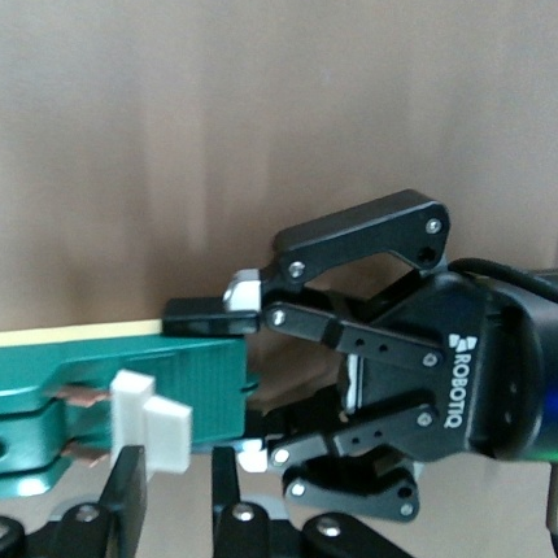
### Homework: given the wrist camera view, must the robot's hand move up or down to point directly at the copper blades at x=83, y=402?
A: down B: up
B

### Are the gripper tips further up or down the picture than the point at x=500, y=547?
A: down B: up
B

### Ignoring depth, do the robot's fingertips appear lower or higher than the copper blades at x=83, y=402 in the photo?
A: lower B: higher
A

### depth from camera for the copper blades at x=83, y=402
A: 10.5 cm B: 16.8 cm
B

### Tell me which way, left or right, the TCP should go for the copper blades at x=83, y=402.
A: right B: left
B

